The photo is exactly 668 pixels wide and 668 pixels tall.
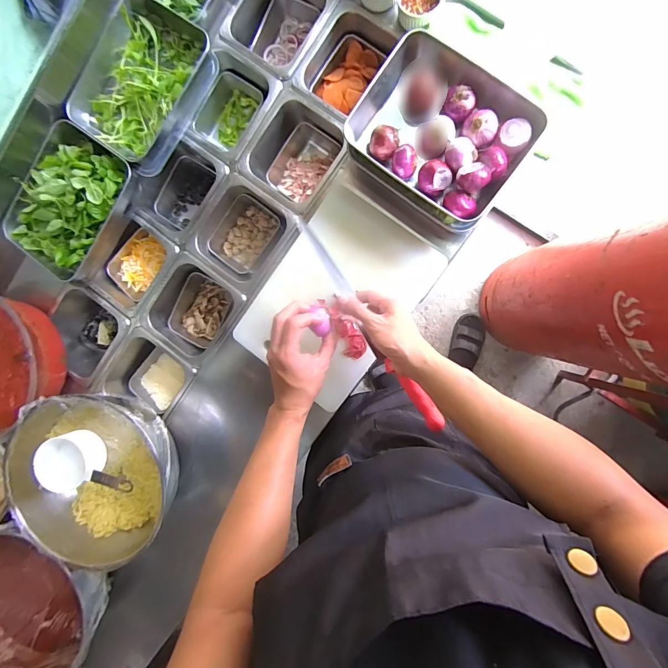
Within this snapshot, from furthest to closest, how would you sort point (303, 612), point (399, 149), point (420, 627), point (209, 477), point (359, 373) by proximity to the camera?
point (209, 477) → point (359, 373) → point (399, 149) → point (303, 612) → point (420, 627)

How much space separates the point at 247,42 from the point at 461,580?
0.888 m

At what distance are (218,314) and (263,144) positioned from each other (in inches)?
13.75

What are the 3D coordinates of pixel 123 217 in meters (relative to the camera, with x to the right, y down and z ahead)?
(-0.410, -0.227, 0.683)

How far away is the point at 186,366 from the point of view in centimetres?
68.6

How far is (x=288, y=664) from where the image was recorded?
8.75 inches

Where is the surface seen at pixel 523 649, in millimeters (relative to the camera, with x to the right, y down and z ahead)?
(107, 177, 197)

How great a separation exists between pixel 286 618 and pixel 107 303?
0.664 metres

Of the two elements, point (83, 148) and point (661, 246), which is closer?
point (661, 246)

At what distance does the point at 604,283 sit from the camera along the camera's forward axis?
0.606m

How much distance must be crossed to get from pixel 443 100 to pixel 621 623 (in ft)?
2.111

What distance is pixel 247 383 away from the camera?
0.693 meters

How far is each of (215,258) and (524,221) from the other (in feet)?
3.688

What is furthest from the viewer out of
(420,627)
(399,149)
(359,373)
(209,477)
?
(209,477)

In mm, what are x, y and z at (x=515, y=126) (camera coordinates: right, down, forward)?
(269, -307, 517)

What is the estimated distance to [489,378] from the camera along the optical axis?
1377mm

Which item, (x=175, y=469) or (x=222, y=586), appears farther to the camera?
(x=175, y=469)

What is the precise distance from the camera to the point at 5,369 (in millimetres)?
679

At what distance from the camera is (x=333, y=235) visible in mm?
630

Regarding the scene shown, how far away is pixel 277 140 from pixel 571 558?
0.746m

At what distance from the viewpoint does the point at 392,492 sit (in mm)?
359

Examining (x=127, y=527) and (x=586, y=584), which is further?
(x=127, y=527)

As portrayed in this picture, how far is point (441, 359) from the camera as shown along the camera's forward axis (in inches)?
17.19
